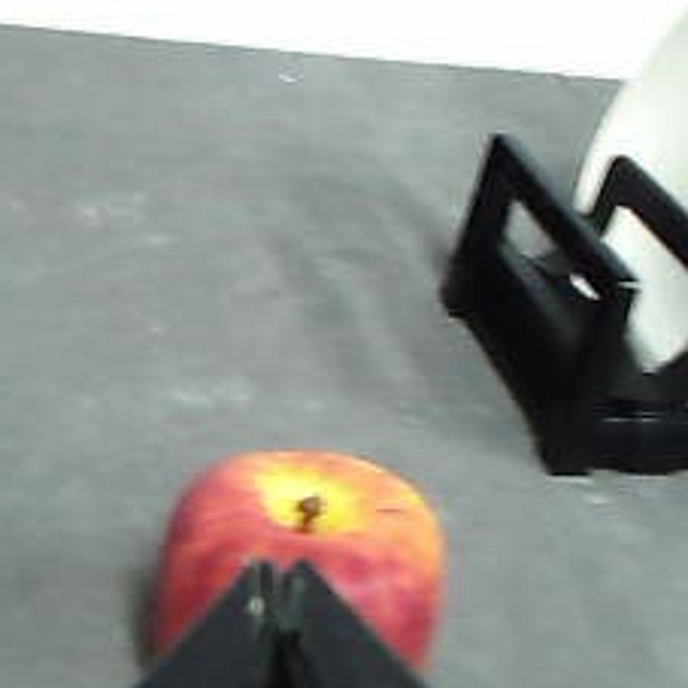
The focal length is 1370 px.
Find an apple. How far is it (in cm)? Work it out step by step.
Pixel: (304, 537)
Edge pixels: (159, 556), (447, 560)
Size in pixels = √((447 − 159)² + (560 − 556)²) = 288 px
Real size ≈ 7.1 cm
Depth = focal length × real size / size in pixels = 1370 × 7.1 / 288 = 33.8 cm
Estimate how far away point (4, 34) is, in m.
0.739
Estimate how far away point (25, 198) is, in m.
0.585
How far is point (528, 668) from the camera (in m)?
0.397
